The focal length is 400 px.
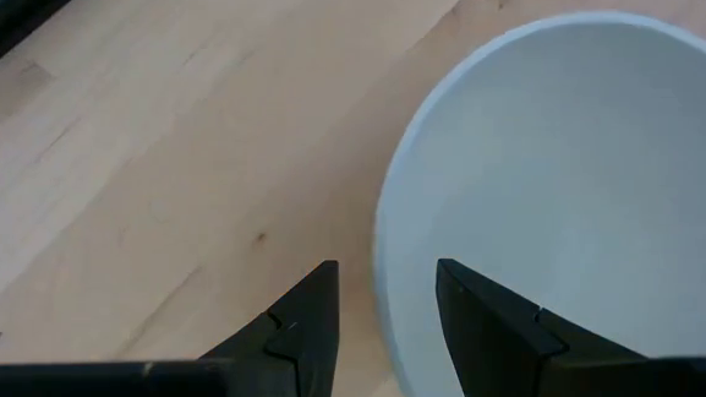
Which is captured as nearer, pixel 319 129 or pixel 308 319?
pixel 308 319

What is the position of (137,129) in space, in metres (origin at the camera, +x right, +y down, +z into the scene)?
(-0.084, -0.027, 0.153)

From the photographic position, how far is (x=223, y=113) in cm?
15.9

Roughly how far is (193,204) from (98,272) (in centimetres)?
4.3

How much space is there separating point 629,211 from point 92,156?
0.218 metres

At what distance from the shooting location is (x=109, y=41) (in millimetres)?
153

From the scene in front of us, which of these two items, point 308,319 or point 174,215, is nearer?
point 308,319

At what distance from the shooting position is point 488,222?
0.546 ft

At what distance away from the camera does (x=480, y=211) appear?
6.47 inches

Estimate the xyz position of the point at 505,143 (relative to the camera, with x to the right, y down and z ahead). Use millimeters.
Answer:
(60, -21, 156)

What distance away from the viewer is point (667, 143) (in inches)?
5.91

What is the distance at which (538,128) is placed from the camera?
15.5cm

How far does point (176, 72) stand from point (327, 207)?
0.080 meters

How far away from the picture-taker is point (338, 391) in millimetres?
161

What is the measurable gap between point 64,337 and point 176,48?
0.118m

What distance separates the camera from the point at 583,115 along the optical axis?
0.151 meters

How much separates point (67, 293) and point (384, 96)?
5.77 inches

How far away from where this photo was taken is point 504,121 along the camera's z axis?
150 mm

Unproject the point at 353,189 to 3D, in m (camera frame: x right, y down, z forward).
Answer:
(0.000, -0.004, 0.167)

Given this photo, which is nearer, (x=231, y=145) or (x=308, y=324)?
(x=308, y=324)

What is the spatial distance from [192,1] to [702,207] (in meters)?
0.217
